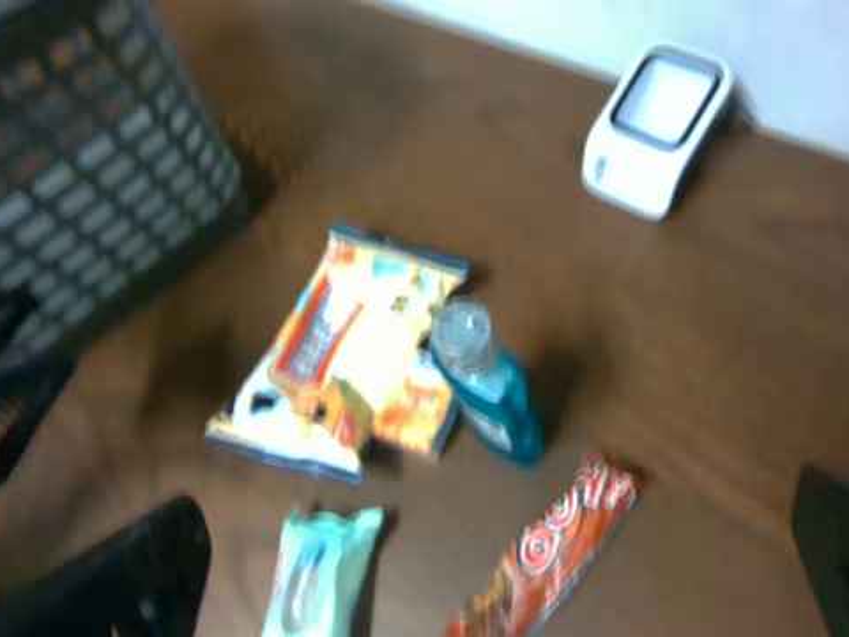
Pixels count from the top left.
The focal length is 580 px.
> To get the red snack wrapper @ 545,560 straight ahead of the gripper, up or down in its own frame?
down
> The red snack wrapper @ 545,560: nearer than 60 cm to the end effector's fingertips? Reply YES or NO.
YES
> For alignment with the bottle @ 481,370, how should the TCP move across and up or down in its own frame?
left 0.002 m, then down 0.085 m
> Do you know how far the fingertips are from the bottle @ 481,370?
0.216 m
